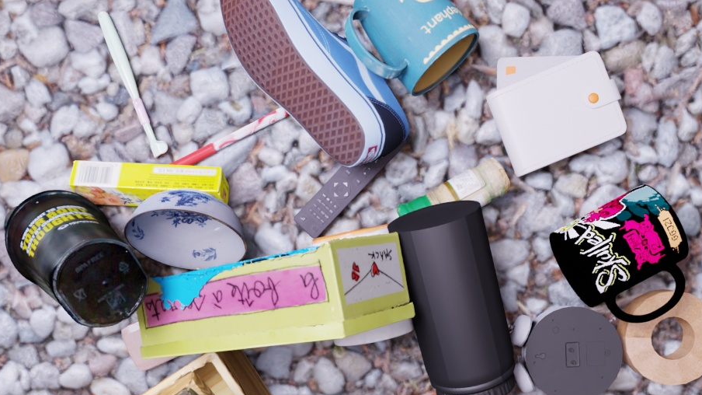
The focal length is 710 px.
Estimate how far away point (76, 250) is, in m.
0.582
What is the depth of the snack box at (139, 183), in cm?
70.6
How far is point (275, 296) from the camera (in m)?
0.582
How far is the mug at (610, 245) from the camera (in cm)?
68.0
